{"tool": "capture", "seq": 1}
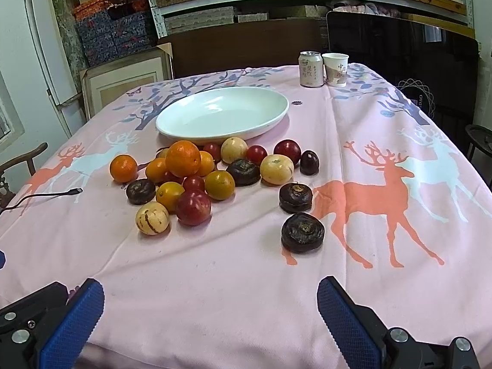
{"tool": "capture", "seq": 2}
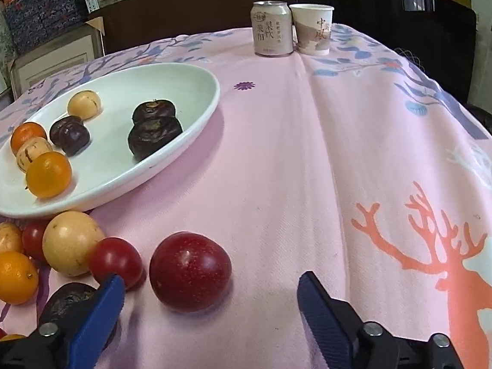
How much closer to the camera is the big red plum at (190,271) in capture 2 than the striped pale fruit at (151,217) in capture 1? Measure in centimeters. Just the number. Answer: 17.7
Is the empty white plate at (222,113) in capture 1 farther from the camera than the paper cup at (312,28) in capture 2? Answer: Yes.
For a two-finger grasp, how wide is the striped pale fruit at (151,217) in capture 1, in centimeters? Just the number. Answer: 4.1
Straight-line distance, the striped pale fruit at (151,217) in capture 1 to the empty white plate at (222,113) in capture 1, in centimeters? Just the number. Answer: 32.8
